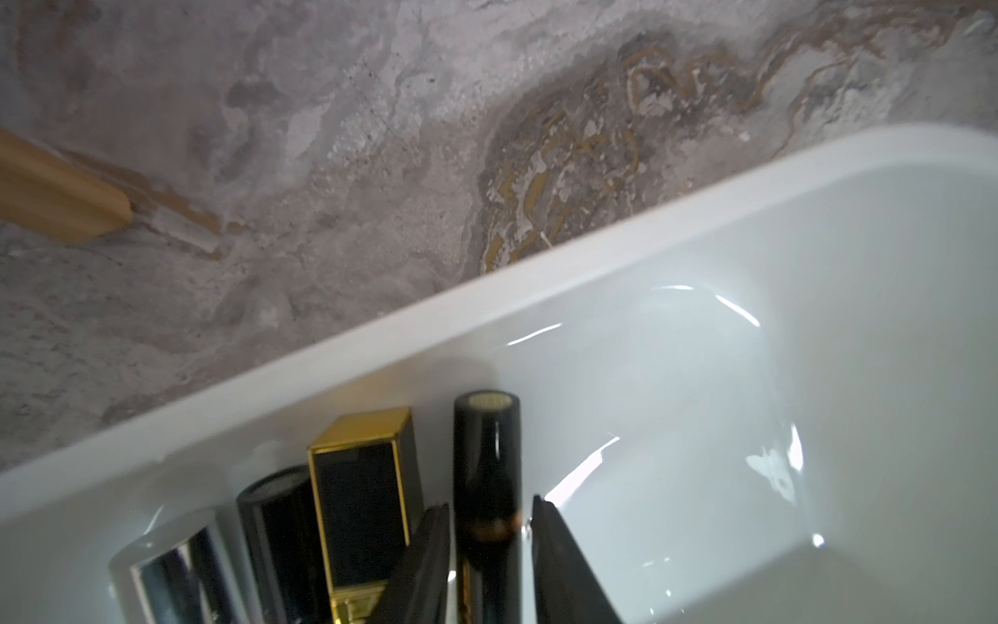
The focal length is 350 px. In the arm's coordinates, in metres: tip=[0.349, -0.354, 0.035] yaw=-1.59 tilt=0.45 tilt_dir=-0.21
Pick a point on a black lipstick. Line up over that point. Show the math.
Black lipstick: pixel (486, 449)
Spot straight below the gripper: (490, 517)
Error right in the picture ≈ -0.001 m
Error up in the picture ≈ 0.019 m
Picture right, in the arm's axes = (cos(yaw), sin(yaw)) = (cos(-1.59), sin(-1.59)) = (-0.019, -1.000)
Picture up, in the arm's axes = (-sin(yaw), cos(yaw)) = (1.000, -0.019)
Move = error right × picture right + error up × picture up = -0.001 × (-0.019, -1.000) + 0.019 × (1.000, -0.019) = (0.019, 0.001) m
Target = tip + move = (0.349, -0.354) + (0.019, 0.001) = (0.368, -0.353) m
Distance to move = √(0.019² + 0.001²) = 0.019 m
Lined up to begin with (within 0.02 m)? 0.019 < 0.02, so yes
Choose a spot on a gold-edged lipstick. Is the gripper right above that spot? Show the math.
Gold-edged lipstick: pixel (359, 486)
Spot straight below the gripper: (490, 517)
Error right in the picture ≈ -0.033 m
Error up in the picture ≈ 0.011 m
Picture right, in the arm's axes = (cos(yaw), sin(yaw)) = (cos(-1.59), sin(-1.59)) = (-0.019, -1.000)
Picture up, in the arm's axes = (-sin(yaw), cos(yaw)) = (1.000, -0.019)
Move = error right × picture right + error up × picture up = -0.033 × (-0.019, -1.000) + 0.011 × (1.000, -0.019) = (0.012, 0.033) m
Target = tip + move = (0.349, -0.354) + (0.012, 0.033) = (0.361, -0.321) m
Distance to move = √(0.012² + 0.033²) = 0.035 m
Lined up (within 0.02 m)? 0.035 ≥ 0.02, so no
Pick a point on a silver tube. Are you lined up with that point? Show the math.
Silver tube: pixel (173, 562)
Spot straight below the gripper: (490, 517)
Error right in the picture ≈ -0.083 m
Error up in the picture ≈ -0.009 m
Picture right, in the arm's axes = (cos(yaw), sin(yaw)) = (cos(-1.59), sin(-1.59)) = (-0.019, -1.000)
Picture up, in the arm's axes = (-sin(yaw), cos(yaw)) = (1.000, -0.019)
Move = error right × picture right + error up × picture up = -0.083 × (-0.019, -1.000) + (-0.009) × (1.000, -0.019) = (-0.007, 0.083) m
Target = tip + move = (0.349, -0.354) + (-0.007, 0.083) = (0.342, -0.271) m
Distance to move = √((-0.007)² + 0.083²) = 0.083 m
Lined up (within 0.02 m)? 0.083 ≥ 0.02, so no
